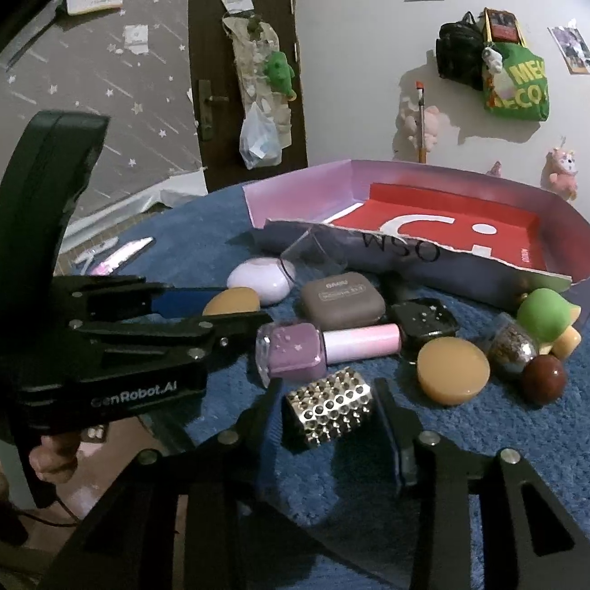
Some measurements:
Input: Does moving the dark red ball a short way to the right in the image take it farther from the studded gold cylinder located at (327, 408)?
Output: yes
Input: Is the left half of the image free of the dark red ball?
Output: yes
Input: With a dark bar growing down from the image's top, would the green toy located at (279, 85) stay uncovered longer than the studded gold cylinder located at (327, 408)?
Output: no
